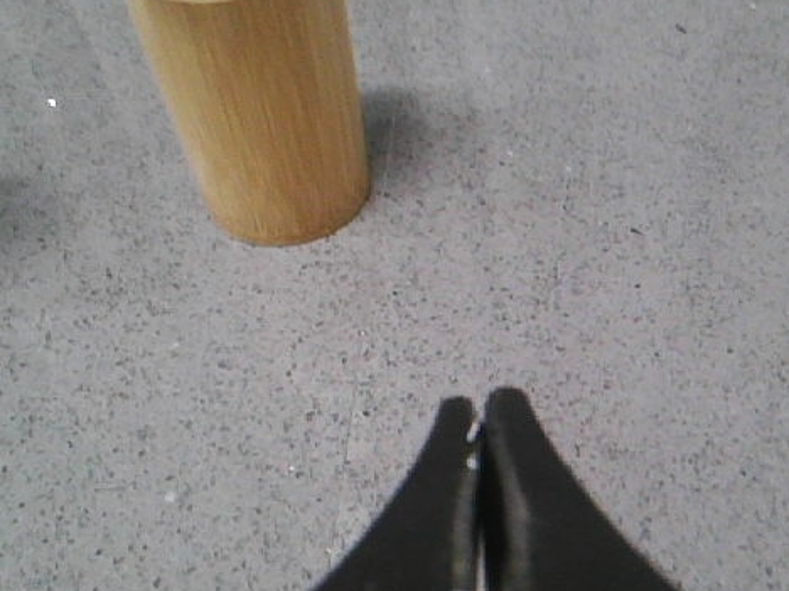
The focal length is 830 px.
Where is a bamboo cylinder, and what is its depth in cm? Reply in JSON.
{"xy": [300, 182], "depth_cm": 36.2}
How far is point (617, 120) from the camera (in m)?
0.45
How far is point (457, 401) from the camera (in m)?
0.11
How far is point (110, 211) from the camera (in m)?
0.40
